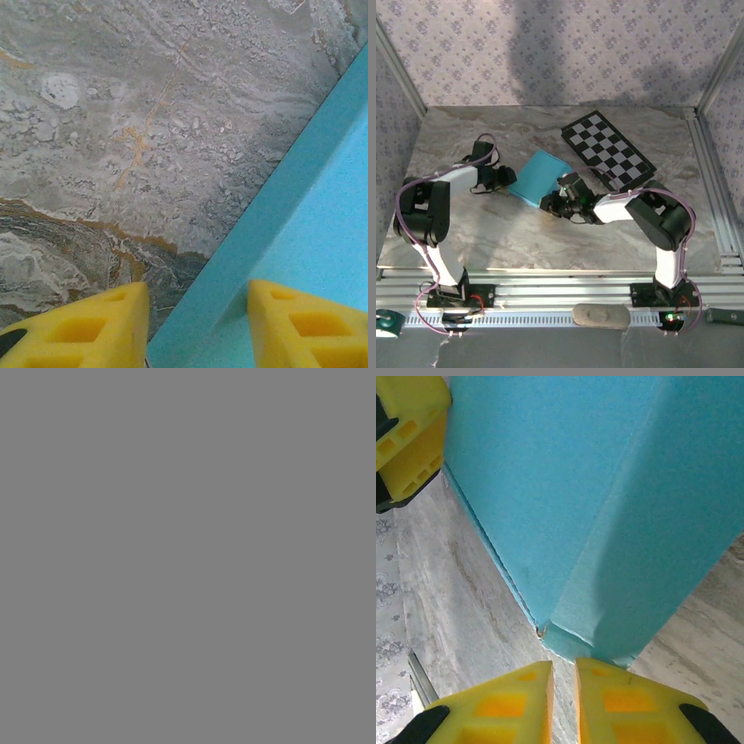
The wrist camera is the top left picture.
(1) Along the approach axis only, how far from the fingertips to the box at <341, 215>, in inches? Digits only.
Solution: 1.1
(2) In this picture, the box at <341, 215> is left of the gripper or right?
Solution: right
